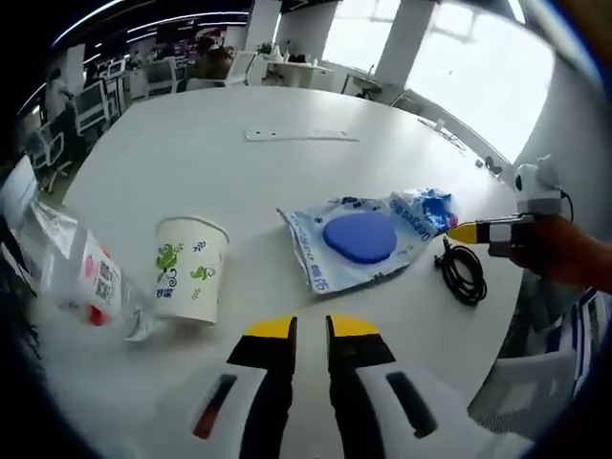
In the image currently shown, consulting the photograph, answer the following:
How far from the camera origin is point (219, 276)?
0.490 ft

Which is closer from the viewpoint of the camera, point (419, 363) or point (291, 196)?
point (419, 363)

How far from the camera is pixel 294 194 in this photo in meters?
0.28

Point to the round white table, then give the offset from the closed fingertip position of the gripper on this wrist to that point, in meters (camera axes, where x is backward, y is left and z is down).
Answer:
[182, 143], offset (-0.192, 0.257, -0.218)

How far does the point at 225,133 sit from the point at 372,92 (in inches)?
110.25

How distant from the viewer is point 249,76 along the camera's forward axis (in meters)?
1.90

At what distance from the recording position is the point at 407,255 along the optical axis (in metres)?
0.24

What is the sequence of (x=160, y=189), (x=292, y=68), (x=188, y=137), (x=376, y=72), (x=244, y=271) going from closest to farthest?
1. (x=244, y=271)
2. (x=160, y=189)
3. (x=188, y=137)
4. (x=376, y=72)
5. (x=292, y=68)

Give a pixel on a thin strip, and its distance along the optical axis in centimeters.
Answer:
(301, 136), 41.5 centimeters

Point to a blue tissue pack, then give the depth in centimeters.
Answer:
(426, 206), 30.8 centimeters

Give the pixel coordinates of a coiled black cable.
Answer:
[462,273]

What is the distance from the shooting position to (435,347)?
0.564 ft

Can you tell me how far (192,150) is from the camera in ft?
1.00

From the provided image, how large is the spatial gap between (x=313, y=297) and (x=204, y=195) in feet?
0.64

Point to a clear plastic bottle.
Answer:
(81,277)

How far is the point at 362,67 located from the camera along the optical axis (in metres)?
2.62

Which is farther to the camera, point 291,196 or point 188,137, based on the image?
point 188,137

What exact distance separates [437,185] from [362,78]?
9.123 ft

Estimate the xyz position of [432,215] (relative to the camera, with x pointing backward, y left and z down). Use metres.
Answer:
(-0.322, -0.220, -0.022)

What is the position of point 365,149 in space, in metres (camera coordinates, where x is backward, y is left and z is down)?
(-0.452, -0.129, -0.189)

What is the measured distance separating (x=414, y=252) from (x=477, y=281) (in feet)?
0.49

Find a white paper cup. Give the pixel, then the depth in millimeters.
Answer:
[189, 268], 124 millimeters

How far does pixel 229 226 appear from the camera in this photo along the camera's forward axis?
0.22 m
